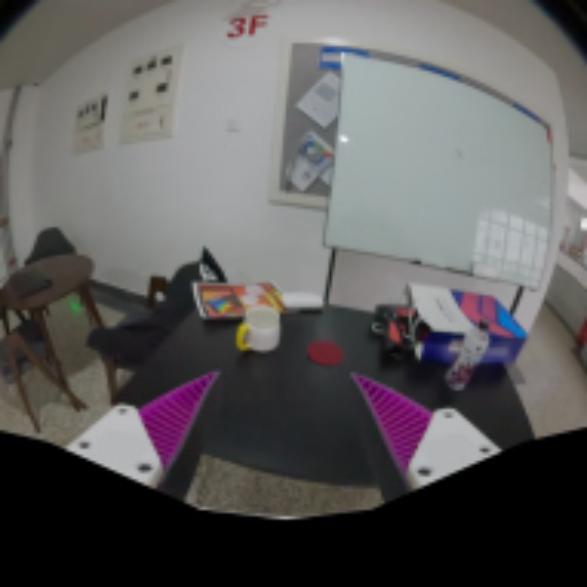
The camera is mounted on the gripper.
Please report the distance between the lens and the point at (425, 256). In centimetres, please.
About 104.3 centimetres.
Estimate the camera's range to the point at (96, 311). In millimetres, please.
Around 1386 millimetres.
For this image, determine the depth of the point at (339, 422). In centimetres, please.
The point at (339, 422) sits about 48.0 centimetres away.
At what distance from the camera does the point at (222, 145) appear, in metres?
It's 1.403 metres away.
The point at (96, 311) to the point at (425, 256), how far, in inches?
I'd say 74.0 inches.
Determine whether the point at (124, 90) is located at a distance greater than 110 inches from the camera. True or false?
False.
